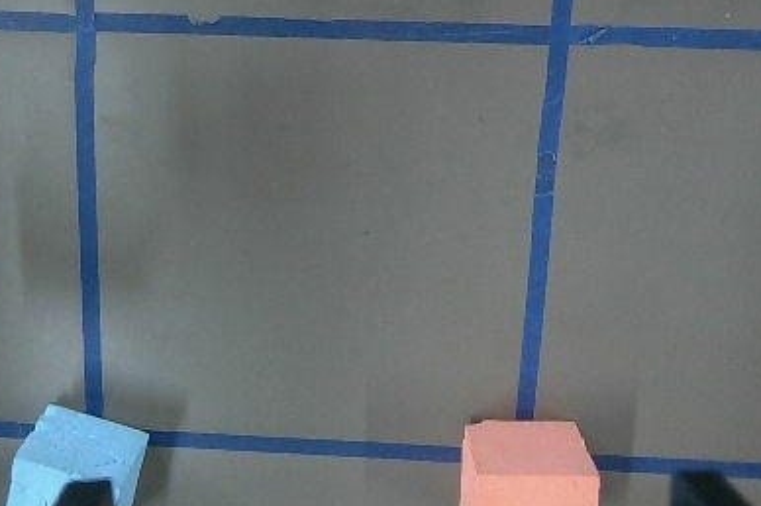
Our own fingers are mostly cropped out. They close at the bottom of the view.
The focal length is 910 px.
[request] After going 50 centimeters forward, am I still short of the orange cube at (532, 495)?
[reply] No.
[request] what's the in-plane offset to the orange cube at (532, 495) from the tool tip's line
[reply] Just 9.5 centimeters to the right and 14.2 centimeters down.
